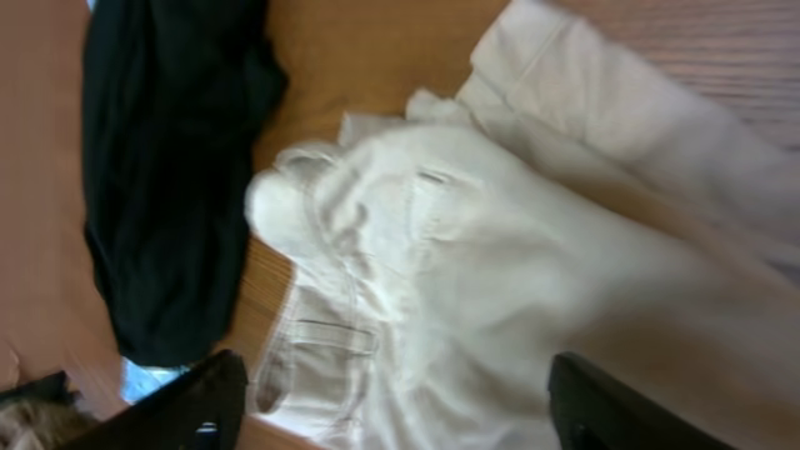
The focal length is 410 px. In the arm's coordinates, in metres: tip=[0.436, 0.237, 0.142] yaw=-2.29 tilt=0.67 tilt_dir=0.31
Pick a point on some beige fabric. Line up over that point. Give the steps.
Beige fabric: pixel (473, 270)
Spot straight below the gripper: (508, 296)
Gap right in the picture ≈ -0.015 m
Gap up in the picture ≈ 0.008 m
Picture right, in the arm's axes = (cos(yaw), sin(yaw)) = (cos(-2.29), sin(-2.29)) = (-0.659, -0.752)
Picture up, in the arm's axes = (-sin(yaw), cos(yaw)) = (0.752, -0.659)
Move = gap right × picture right + gap up × picture up = -0.015 × (-0.659, -0.752) + 0.008 × (0.752, -0.659) = (0.016, 0.006) m
Target = tip + move = (0.436, 0.237) + (0.016, 0.006) = (0.452, 0.243) m
Length of the move = √(0.016² + 0.006²) = 0.017 m
Lined up already (within 0.02 m)? 0.017 < 0.02, so yes
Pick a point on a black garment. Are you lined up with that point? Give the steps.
Black garment: pixel (184, 80)
Spot straight below the gripper: (508, 296)
Gap right in the picture ≈ -0.294 m
Gap up in the picture ≈ 0.129 m
Picture right, in the arm's axes = (cos(yaw), sin(yaw)) = (cos(-2.29), sin(-2.29)) = (-0.659, -0.752)
Picture up, in the arm's axes = (-sin(yaw), cos(yaw)) = (0.752, -0.659)
Move = gap right × picture right + gap up × picture up = -0.294 × (-0.659, -0.752) + 0.129 × (0.752, -0.659) = (0.291, 0.136) m
Target = tip + move = (0.436, 0.237) + (0.291, 0.136) = (0.727, 0.373) m
Length of the move = √(0.291² + 0.136²) = 0.321 m
Lined up (within 0.02 m)? 0.321 ≥ 0.02, so no
